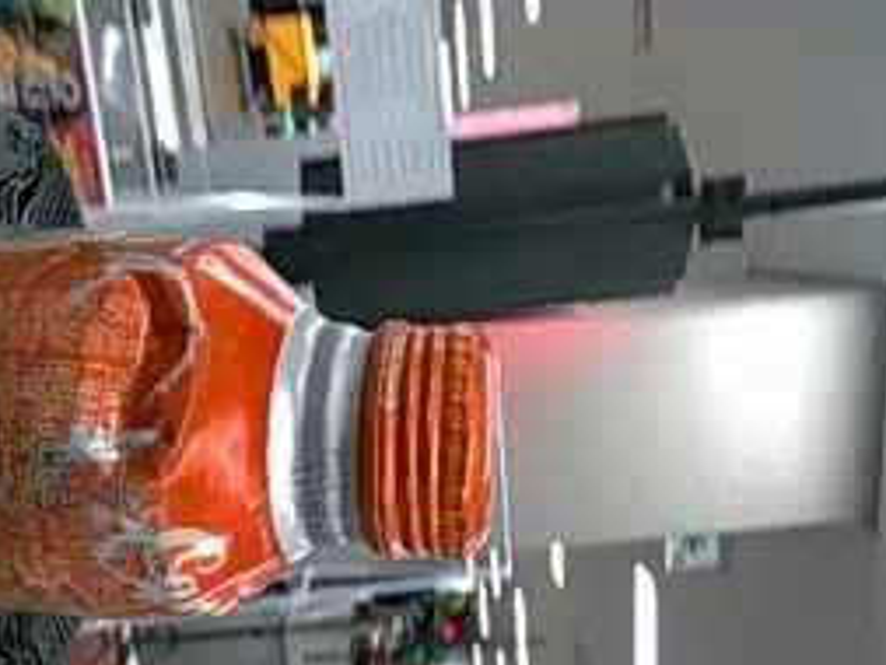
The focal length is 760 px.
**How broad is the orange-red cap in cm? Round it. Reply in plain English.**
I'd estimate 2 centimeters.

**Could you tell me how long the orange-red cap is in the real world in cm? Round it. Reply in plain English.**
My estimate is 4 centimeters.

